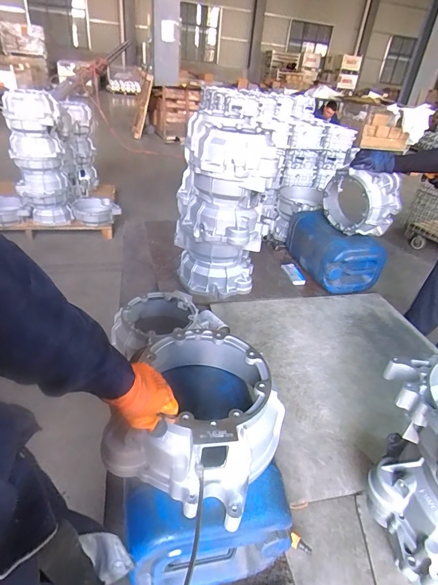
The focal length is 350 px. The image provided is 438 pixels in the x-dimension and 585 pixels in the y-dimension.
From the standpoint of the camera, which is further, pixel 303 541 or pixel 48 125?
pixel 48 125

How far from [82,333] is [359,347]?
1044mm

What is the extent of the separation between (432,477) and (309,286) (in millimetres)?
990

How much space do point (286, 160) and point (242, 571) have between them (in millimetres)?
2437

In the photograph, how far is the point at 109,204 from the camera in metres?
2.47

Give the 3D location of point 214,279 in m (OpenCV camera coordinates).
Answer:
(-0.019, -0.050, 1.372)

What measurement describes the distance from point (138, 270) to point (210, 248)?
41.4 centimetres

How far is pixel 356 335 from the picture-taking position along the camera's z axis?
4.125 feet

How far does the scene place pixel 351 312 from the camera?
4.460ft

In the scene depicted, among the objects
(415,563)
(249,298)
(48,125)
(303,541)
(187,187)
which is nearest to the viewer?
(415,563)

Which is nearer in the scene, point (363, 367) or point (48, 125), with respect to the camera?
point (363, 367)

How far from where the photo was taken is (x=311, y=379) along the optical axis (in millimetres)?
1069

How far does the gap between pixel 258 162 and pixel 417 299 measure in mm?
856

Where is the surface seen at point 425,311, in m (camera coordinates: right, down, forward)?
(0.819, 0.077, 1.385)

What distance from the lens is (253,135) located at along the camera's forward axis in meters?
1.17

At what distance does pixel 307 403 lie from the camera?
3.235ft

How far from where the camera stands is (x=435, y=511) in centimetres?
57.0

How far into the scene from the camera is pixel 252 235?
4.301 ft

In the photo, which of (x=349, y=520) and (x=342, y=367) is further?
(x=342, y=367)

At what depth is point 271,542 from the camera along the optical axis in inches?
23.32

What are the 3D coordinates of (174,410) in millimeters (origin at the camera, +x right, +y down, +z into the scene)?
(-69, 181, 535)

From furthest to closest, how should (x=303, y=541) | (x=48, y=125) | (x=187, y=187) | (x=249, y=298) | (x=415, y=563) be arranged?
(x=48, y=125)
(x=187, y=187)
(x=249, y=298)
(x=303, y=541)
(x=415, y=563)

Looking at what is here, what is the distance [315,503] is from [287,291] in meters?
0.85
